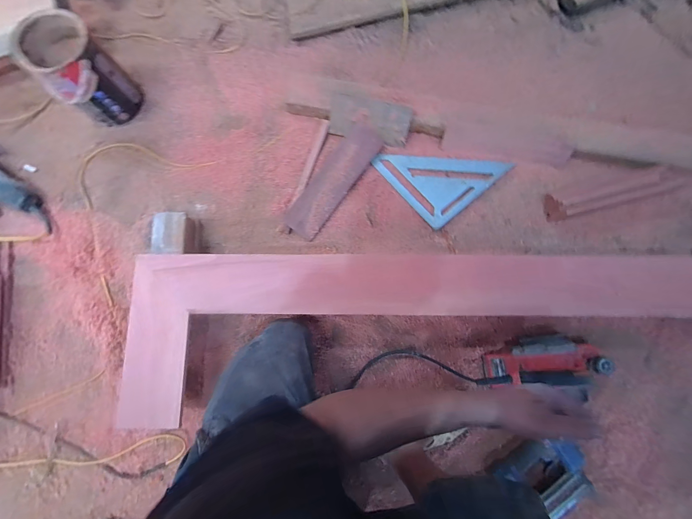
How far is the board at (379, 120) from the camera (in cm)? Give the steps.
Edge pixels: (329, 111), (410, 127)
True size ≈ 22.6 cm
Size in pixels = √((410 - 329)² + (127 - 111)²) = 83 px
Focal length ≈ 290 px
Depth = focal length · true size / size in pixels = 290 · 22.6 / 83 = 79.0 cm
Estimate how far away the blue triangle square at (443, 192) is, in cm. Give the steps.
Edge pixels: (372, 161), (509, 170)
True size ≈ 37.8 cm
Size in pixels = √((509 - 372)² + (170 - 161)²) = 137 px
Depth = focal length · true size / size in pixels = 290 · 37.8 / 137 = 80.0 cm
